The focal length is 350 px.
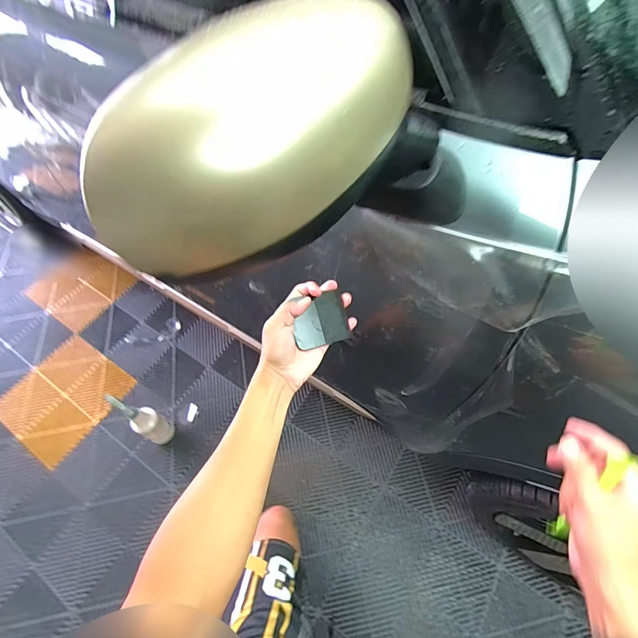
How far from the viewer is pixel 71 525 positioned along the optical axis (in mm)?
1230

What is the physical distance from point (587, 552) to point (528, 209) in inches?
12.45

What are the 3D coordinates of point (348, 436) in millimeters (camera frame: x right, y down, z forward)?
(114, 448, 1352)

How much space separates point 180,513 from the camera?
314mm

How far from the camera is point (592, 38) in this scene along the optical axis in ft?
1.136

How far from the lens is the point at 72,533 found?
1233 mm

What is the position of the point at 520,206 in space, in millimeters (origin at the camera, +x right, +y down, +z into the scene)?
(211, -117, 370)

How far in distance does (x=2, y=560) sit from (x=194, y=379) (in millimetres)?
829

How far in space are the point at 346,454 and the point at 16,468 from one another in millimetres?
1304

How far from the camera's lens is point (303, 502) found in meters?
1.231

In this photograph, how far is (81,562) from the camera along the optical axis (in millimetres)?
1244

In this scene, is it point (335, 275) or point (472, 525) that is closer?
point (335, 275)

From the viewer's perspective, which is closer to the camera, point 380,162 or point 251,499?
point 380,162

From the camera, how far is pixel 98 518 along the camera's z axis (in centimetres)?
127.8

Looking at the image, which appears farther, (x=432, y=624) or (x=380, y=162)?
(x=432, y=624)

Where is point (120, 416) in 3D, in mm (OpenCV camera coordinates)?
(-808, 398, 1443)

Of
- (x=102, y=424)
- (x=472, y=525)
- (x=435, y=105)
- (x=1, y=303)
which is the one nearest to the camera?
(x=435, y=105)

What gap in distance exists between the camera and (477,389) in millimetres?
529

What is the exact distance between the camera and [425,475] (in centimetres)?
125.8

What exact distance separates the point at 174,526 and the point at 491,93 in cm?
51.1

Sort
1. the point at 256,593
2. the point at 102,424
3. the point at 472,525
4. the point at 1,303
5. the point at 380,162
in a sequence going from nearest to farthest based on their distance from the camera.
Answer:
the point at 380,162, the point at 256,593, the point at 472,525, the point at 102,424, the point at 1,303

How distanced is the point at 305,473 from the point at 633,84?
1274 millimetres

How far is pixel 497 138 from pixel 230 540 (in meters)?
0.470
